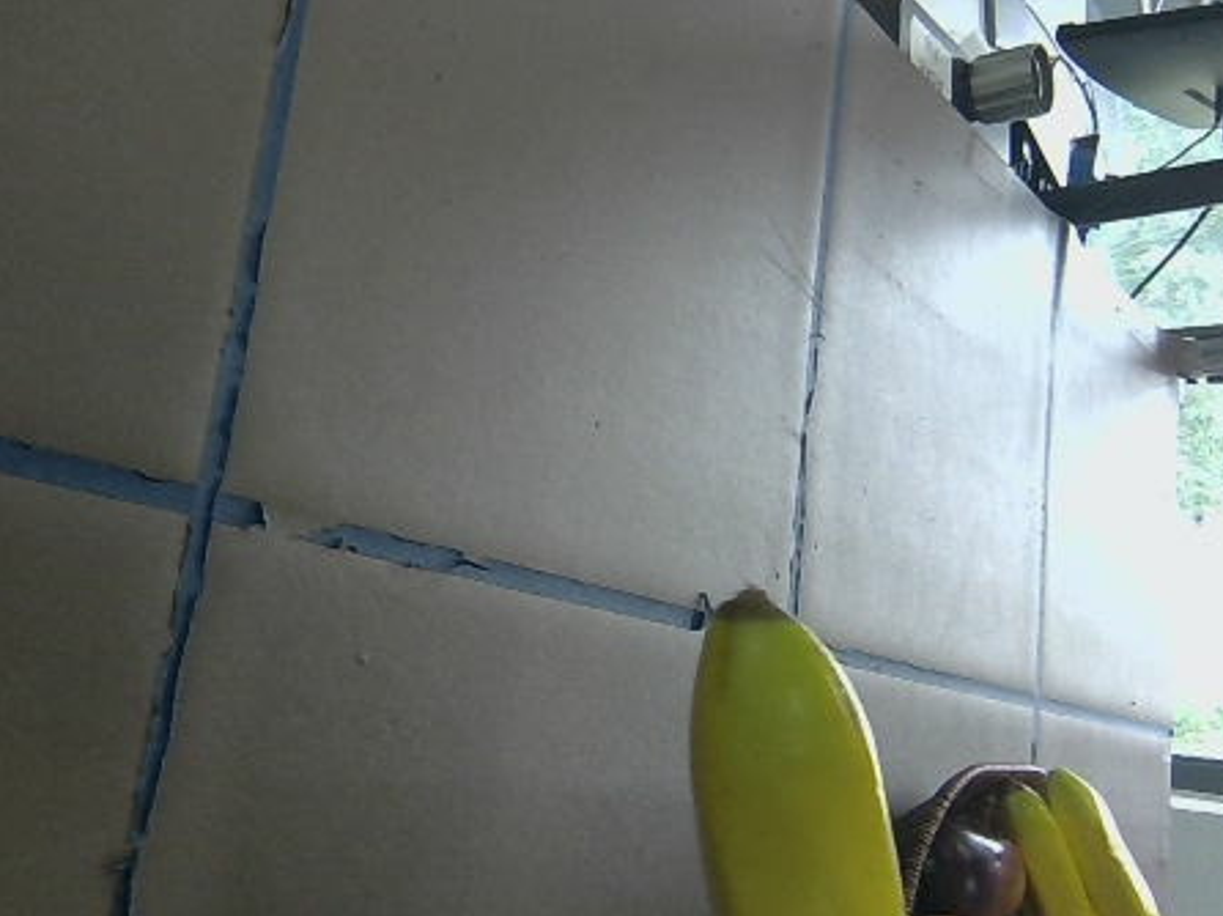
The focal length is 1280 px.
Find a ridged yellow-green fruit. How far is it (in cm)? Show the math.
Pixel: (788, 777)
Opposite edges: (703, 839), (888, 812)
Size in pixels = sqrt((888 - 703)**2 + (839 - 812)**2) = 187 px
Physical size ~ 3.5 cm
Distance from the camera = focal length * physical size / size in pixels = 1280 * 3.5 / 187 = 24.0 cm
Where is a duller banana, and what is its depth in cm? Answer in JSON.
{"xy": [1068, 914], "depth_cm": 76.8}
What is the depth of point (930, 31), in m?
0.980
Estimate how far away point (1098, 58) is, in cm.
103.3
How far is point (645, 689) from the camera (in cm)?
58.7
